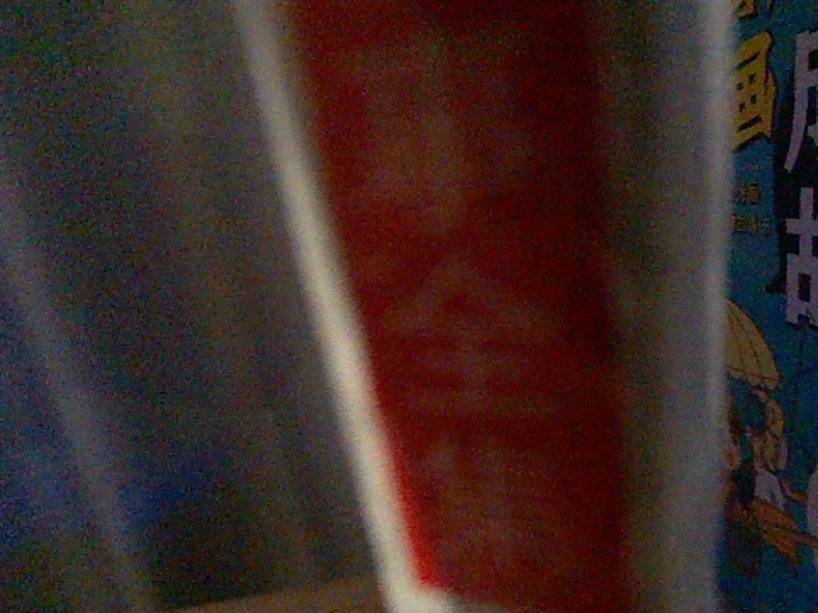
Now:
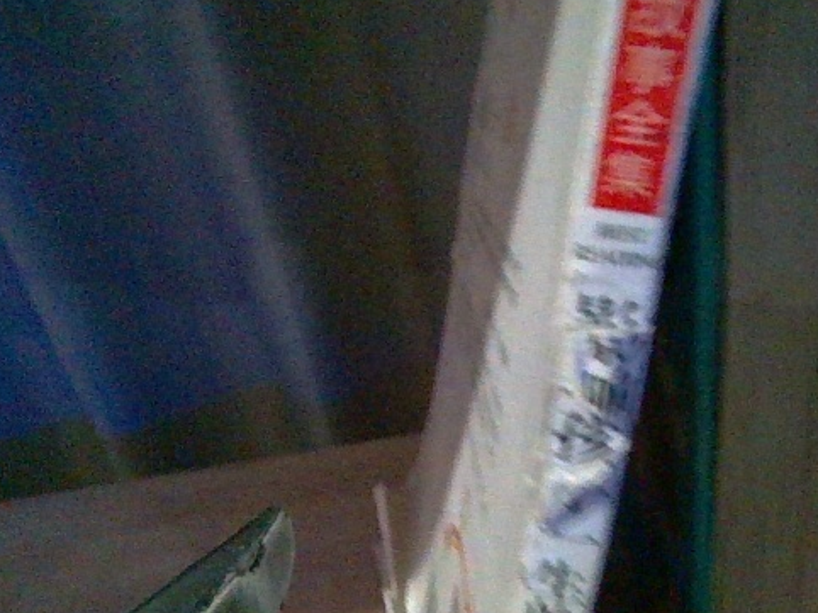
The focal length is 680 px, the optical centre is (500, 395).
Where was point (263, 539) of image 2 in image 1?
on the gripper
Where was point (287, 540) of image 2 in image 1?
on the gripper
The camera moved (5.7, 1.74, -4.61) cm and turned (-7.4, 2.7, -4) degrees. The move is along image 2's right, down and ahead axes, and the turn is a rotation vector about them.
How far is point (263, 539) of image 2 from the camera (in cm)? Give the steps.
Same point in image 1: it moves with the camera, so can't triangulate
Estimated depth ≈ 9.1 cm
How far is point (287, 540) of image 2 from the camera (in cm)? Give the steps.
Same point in image 1: it moves with the camera, so can't triangulate
Estimated depth ≈ 10.1 cm
